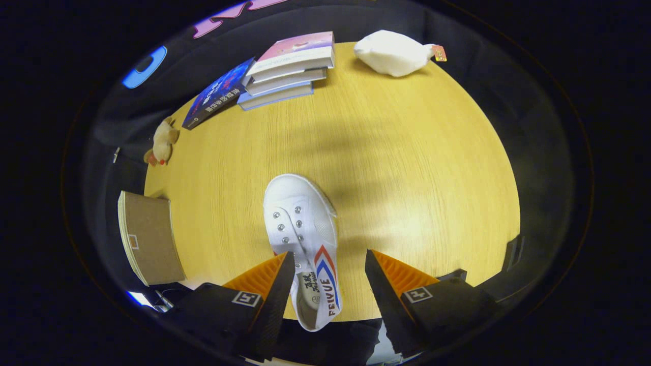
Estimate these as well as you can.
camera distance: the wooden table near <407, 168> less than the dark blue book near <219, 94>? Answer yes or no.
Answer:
yes
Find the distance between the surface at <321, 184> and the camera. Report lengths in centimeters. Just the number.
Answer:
24.2
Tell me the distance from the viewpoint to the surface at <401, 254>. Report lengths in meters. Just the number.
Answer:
0.200
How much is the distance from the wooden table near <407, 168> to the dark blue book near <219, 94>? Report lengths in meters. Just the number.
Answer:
0.440
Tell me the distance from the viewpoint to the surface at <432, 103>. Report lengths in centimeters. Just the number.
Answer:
23.8
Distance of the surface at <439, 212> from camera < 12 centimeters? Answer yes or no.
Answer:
no
